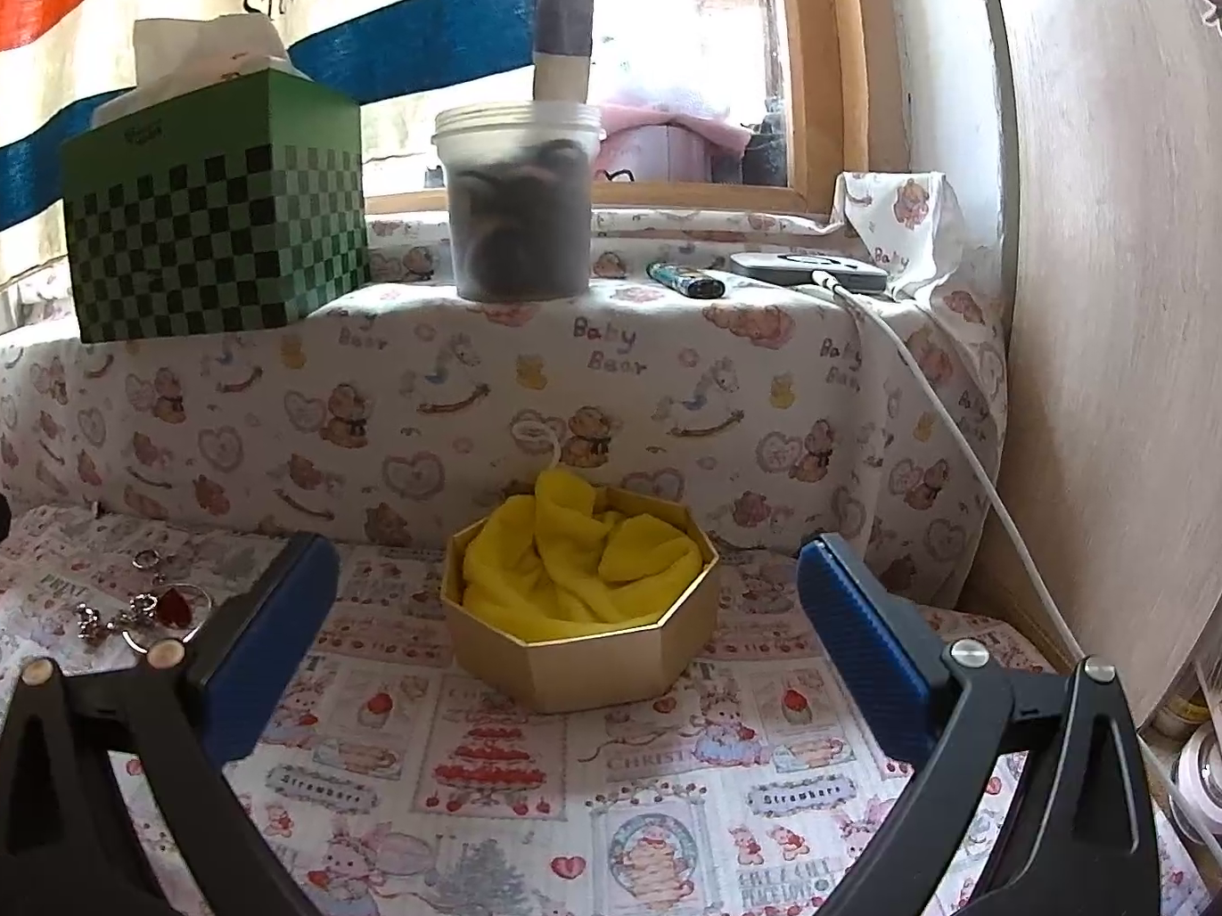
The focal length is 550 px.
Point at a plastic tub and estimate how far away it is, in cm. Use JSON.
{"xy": [516, 161], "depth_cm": 25.8}
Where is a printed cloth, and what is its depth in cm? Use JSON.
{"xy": [718, 805], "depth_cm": 13.8}
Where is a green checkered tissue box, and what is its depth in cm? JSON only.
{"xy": [214, 209], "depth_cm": 22.2}
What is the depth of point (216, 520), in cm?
30.4
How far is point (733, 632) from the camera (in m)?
0.232
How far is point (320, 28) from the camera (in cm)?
28.4
